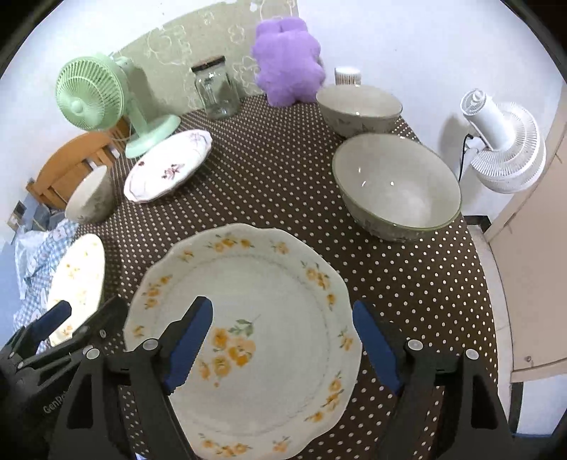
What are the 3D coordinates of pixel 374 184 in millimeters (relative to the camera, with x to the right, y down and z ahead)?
(98, -62, 211)

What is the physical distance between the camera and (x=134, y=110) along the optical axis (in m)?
0.36

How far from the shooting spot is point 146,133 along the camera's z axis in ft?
1.38

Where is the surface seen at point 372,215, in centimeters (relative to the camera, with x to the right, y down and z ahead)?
(6.5, -1.9, 14.6)

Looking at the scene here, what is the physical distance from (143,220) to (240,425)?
30.0 centimetres

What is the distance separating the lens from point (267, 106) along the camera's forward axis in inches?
16.05

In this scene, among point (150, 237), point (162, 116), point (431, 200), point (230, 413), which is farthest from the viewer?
point (162, 116)

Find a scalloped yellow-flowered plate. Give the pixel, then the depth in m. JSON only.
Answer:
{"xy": [247, 318], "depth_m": 0.182}

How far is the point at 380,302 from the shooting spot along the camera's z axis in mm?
180

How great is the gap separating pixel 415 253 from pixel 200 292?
0.22m

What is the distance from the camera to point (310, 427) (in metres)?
0.12

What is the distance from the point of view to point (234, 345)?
173 mm

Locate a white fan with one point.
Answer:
[503, 141]

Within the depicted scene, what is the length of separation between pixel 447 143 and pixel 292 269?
2.436 feet

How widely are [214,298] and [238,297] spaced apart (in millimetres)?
25

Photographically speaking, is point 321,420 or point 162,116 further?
point 162,116

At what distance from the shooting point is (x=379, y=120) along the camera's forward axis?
21.7cm

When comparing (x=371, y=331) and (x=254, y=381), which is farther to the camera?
(x=254, y=381)

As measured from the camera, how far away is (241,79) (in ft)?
1.39
